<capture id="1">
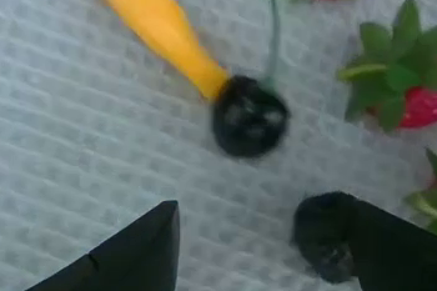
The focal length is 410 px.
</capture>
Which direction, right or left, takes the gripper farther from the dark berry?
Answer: left
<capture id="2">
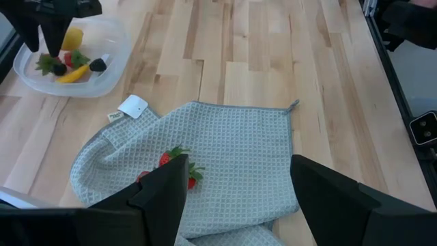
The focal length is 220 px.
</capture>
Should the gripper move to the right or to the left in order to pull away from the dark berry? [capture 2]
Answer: right
